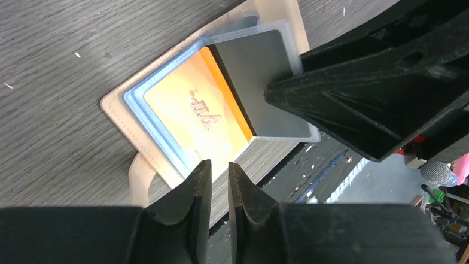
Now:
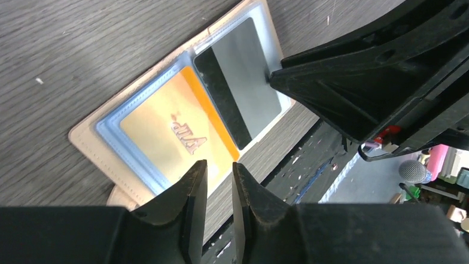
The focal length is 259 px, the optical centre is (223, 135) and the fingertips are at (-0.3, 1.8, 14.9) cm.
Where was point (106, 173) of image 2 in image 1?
[131, 141]
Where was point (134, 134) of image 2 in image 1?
[156, 106]
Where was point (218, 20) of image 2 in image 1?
[236, 7]
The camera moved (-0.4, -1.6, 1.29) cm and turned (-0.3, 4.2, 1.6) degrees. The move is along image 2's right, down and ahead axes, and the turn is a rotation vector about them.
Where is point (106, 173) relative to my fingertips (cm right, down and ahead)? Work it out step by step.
Match in image 1: (131, 141)
Lens distortion: small
With the camera's turn undone = (131, 141) rotated by (0.3, -4.2, -1.6) degrees = (109, 143)
Shift in y = 143 - 173 = -30 px
Pixels from centre = 143 - 135 = 8 px
Depth = (focal length * move down - pixels from centre * move ahead) / shift = (259 * (-1.6) - 8 * 1.29) / (-30) = (-414.4 - 10.32) / (-30) = -424.72 / (-30) = 14.2 cm
Right of the camera = (x - centre x) * depth / focal length = (106 - 223) * 14.2 / 259 = -6.4 cm
Down from the camera = (y - centre y) * depth / focal length = (173 - 135) * 14.2 / 259 = 2.1 cm
From the fingertips = (right, down, depth) - fingertips = (-6.4, 2.1, 14.2) - (-0.3, 1.8, 14.9) = (-6.1, 0.3, -0.7) cm
Between the fingers? no
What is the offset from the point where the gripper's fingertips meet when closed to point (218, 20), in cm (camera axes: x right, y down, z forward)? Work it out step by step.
Match in image 1: (236, 7)
Lens distortion: small
With the camera's turn undone = (236, 7) rotated by (0.3, -4.2, -1.6) degrees = (213, 5)
Shift in y = 5 - 20 = -15 px
Pixels from centre = 5 - 135 = -130 px
Depth = (focal length * move down - pixels from centre * move ahead) / shift = (259 * (-1.6) - (-130) * 1.29) / (-15) = (-414.4 - (-167.7)) / (-15) = -246.7 / (-15) = 16.4 cm
Right of the camera = (x - centre x) * depth / focal length = (218 - 223) * 16.4 / 259 = -0.3 cm
Down from the camera = (y - centre y) * depth / focal length = (20 - 135) * 16.4 / 259 = -7.3 cm
From the fingertips = (right, down, depth) - fingertips = (-0.3, -7.3, 16.4) - (-0.3, 1.8, 14.9) = (0.0, -9.1, 1.5) cm
Between the fingers? no
